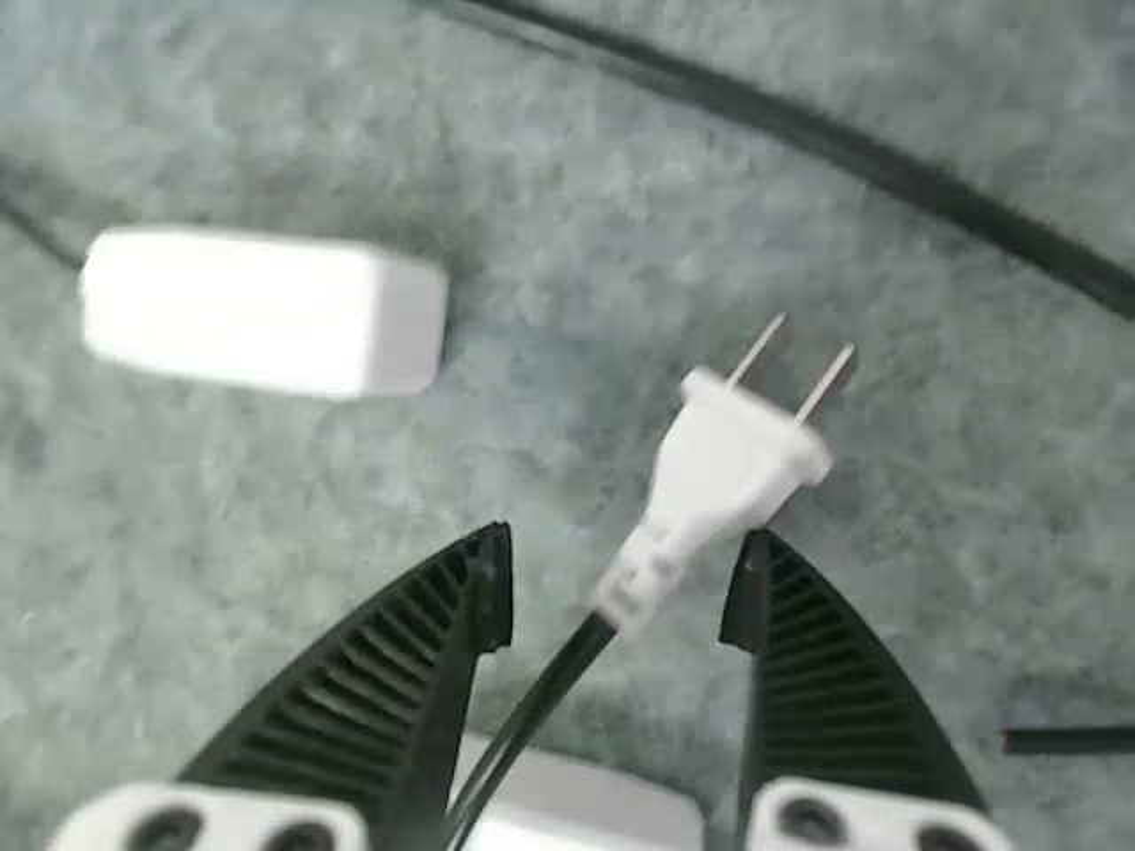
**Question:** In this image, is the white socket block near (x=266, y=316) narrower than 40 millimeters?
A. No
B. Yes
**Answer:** B

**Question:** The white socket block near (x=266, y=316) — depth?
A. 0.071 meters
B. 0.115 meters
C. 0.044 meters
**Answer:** B

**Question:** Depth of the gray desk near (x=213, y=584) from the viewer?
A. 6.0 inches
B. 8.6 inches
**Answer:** A

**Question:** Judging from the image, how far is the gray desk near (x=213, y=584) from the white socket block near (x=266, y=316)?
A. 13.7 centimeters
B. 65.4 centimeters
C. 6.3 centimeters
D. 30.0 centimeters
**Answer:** C

